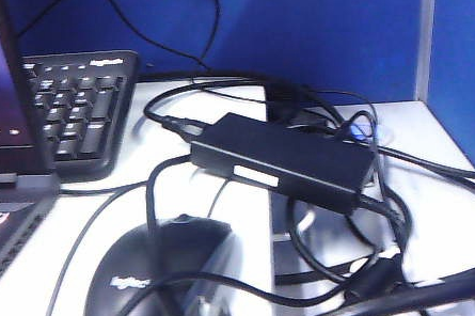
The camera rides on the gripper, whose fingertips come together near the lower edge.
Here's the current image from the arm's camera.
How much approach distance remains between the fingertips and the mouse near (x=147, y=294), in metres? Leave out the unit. 0.075
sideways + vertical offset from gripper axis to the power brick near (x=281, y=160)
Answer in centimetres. right: 2.3, down: 12.8
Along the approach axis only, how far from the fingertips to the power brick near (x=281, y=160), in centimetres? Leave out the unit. 21.9
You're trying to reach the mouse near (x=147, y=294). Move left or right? left
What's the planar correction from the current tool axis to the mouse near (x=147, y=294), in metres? left: 0.039, down: 0.093
